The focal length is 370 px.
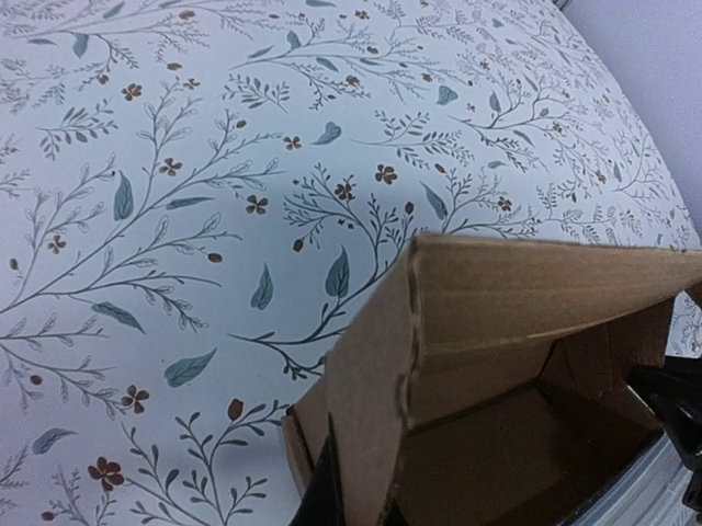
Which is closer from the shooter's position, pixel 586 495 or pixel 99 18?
pixel 586 495

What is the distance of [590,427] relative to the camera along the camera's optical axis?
18.5 centimetres

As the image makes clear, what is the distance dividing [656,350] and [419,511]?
5.71 inches

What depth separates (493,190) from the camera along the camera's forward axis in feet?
0.93

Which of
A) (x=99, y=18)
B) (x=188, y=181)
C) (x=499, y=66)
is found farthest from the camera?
(x=499, y=66)

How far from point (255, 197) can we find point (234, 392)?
0.380ft

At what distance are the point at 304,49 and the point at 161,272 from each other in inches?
8.54

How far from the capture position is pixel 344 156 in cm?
25.4

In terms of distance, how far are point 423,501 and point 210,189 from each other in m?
0.21

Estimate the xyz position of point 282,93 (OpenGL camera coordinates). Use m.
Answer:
(-0.049, 0.123, -0.259)

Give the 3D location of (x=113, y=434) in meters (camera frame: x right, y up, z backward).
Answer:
(-0.122, -0.092, -0.154)

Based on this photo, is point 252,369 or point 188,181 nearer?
point 252,369

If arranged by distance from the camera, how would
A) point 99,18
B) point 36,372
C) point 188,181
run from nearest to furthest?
point 36,372, point 188,181, point 99,18

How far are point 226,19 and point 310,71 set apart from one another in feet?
0.33

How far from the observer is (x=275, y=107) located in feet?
0.83

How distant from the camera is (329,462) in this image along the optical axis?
0.07 m

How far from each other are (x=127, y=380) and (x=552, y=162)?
39.0 centimetres

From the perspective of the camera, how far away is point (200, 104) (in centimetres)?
23.6

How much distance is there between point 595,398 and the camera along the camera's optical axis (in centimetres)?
18.2

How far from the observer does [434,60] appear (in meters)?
0.33

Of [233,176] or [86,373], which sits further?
[233,176]

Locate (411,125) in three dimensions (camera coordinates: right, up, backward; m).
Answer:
(0.051, 0.105, -0.283)

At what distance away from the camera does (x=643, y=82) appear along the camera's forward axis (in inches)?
19.05
